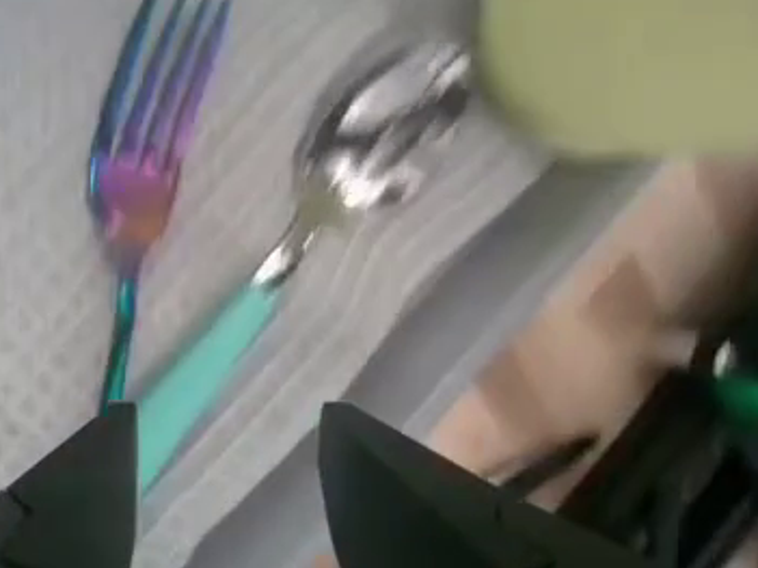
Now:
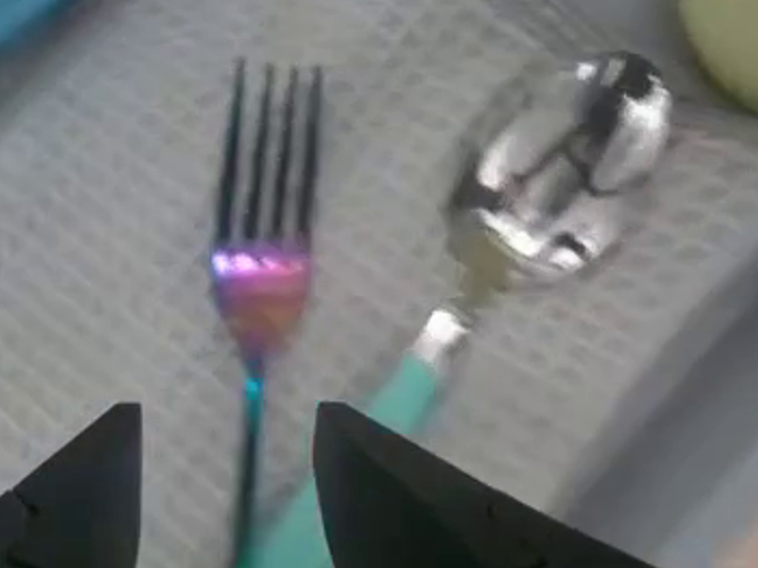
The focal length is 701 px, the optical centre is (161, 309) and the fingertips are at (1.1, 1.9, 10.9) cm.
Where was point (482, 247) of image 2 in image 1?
[324, 185]
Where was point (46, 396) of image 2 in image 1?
out of view
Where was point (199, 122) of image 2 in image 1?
[96, 8]
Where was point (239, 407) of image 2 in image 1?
[105, 315]
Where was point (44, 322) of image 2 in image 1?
out of view
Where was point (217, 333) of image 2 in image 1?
[89, 239]
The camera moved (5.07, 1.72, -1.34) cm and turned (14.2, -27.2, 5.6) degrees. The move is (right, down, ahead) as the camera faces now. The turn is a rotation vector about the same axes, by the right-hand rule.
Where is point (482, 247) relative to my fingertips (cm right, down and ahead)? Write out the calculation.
In image 1: (324, 185)
Lens distortion: small
Corrected for the turn = (324, 185) rotated by (-14.2, 27.2, -5.6) degrees = (739, 315)
Shift in x = 739 − 482 = 257 px
Pixels from centre = 739 − 161 = 578 px
Depth = (focal length × move right − pixels from centre × move ahead) / shift = (701 × 5.07 − 578 × (-1.34)) / 257 = (3554.07 − (-774.52)) / 257 = 4328.59 / 257 = 16.8 cm
Right of the camera = (x − centre x) × depth / focal length = (482 − 161) × 16.8 / 701 = 7.7 cm
Down from the camera = (y − centre y) × depth / focal length = (247 − 309) × 16.8 / 701 = -1.5 cm
From the fingertips = (right, down, depth) − fingertips = (7.7, -1.5, 16.8) − (1.1, 1.9, 10.9) = (6.6, -3.4, 5.9) cm
Between the fingers? no
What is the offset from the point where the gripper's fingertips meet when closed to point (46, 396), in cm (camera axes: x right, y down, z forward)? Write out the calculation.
In image 1: out of view, so can't triangulate
Estimated depth ≈ 17.9 cm
Right of the camera = (x − centre x) × depth / focal length = (46 − 161) × 17.9 / 701 = -2.9 cm
Down from the camera = (y − centre y) × depth / focal length = (396 − 309) × 17.9 / 701 = 2.2 cm
From the fingertips = (right, down, depth) − fingertips = (-2.9, 2.2, 17.9) − (1.1, 1.9, 10.9) = (-4.0, 0.3, 7.0) cm
Between the fingers? no
